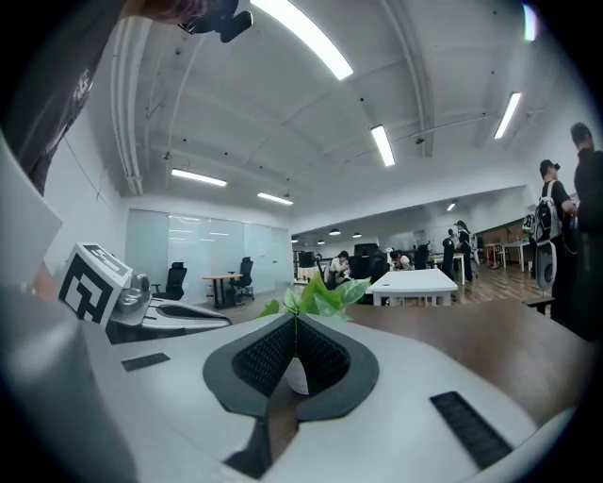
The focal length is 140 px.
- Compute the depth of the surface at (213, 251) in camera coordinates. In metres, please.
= 3.63
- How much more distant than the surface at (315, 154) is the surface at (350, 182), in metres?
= 0.90
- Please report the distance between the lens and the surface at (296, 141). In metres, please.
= 2.88
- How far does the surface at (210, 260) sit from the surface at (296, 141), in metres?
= 3.76
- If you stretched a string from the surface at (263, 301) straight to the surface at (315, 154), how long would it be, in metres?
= 4.14
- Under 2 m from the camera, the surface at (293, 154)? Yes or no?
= No
